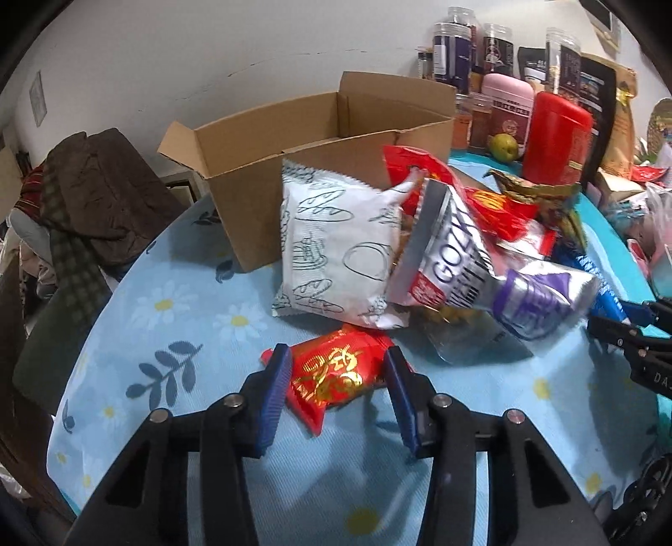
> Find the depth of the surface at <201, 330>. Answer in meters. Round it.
0.16 meters
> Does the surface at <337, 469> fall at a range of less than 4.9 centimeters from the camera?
no
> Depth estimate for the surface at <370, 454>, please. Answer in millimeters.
106 millimeters
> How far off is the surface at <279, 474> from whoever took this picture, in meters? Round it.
0.10 meters
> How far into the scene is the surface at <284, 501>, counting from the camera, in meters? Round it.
0.09 meters
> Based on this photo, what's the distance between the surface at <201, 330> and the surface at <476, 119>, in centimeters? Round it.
48 centimeters
